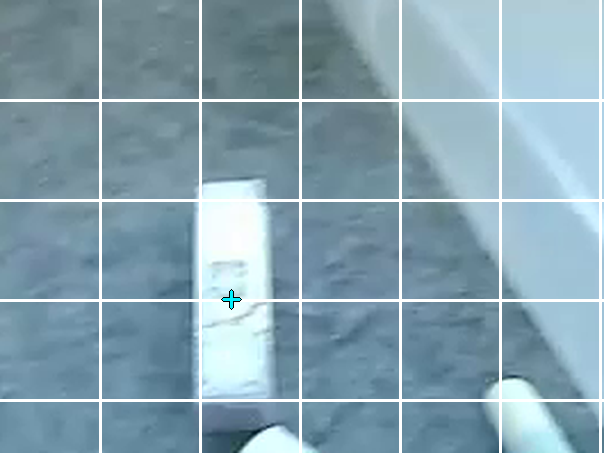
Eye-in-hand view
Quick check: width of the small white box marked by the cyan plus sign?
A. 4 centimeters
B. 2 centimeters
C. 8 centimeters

B. 2 centimeters

